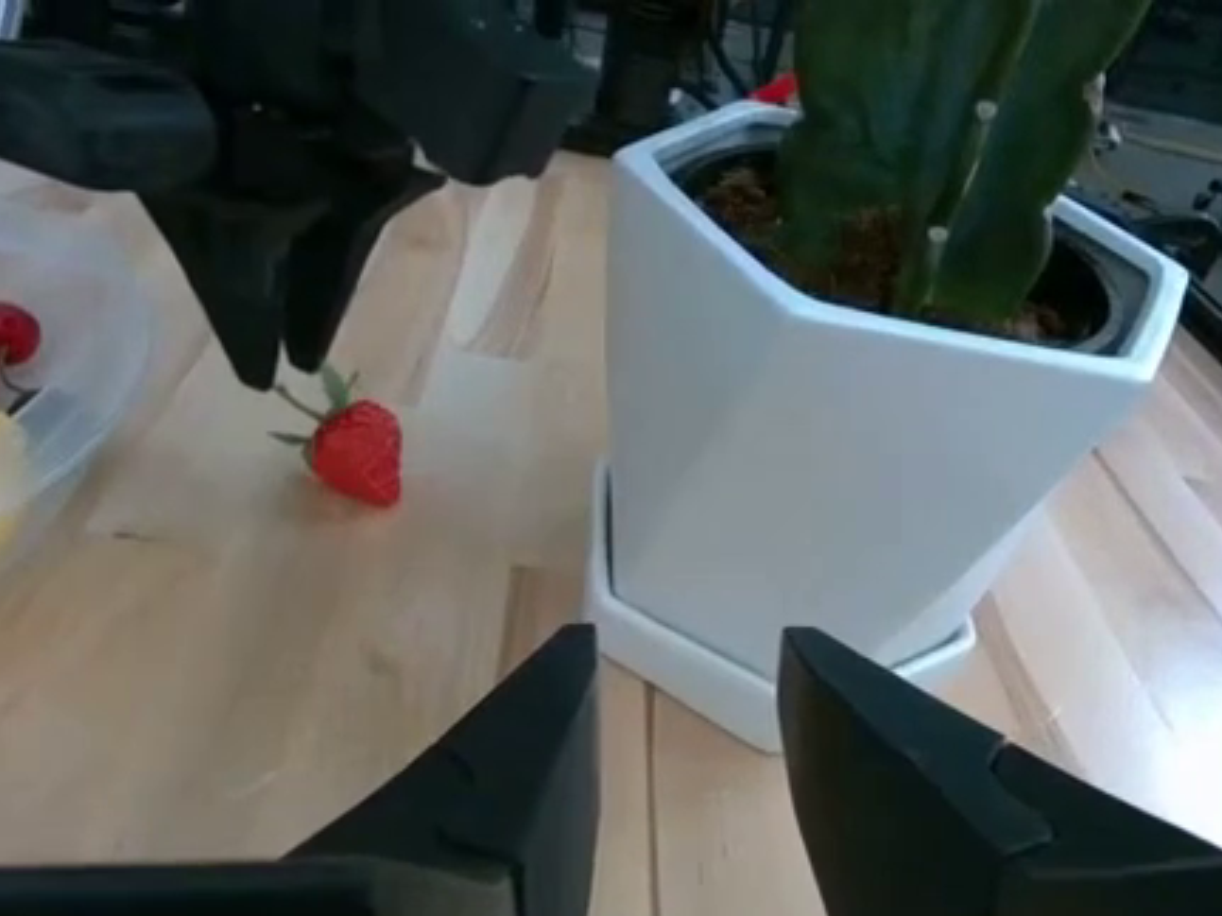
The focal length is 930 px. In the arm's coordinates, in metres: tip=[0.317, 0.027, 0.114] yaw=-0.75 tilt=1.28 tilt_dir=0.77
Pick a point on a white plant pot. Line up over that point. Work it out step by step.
White plant pot: pixel (857, 426)
Spot straight below the gripper: below the picture
Offset right in the picture ≈ 0.041 m
Offset up in the picture ≈ 0.087 m
Picture right, in the arm's axes = (cos(yaw), sin(yaw)) = (cos(-0.75), sin(-0.75)) = (0.732, -0.682)
Picture up, in the arm's axes = (-sin(yaw), cos(yaw)) = (0.682, 0.732)
Move = offset right × picture right + offset up × picture up = 0.041 × (0.732, -0.682) + 0.087 × (0.682, 0.732) = (0.089, 0.036) m
Goal = tip + move = (0.317, 0.027) + (0.089, 0.036) = (0.406, 0.063) m
Length of the move = √(0.089² + 0.036²) = 0.096 m
Lined up to begin with (within 0.02 m)? 0.096 ≥ 0.02, so no
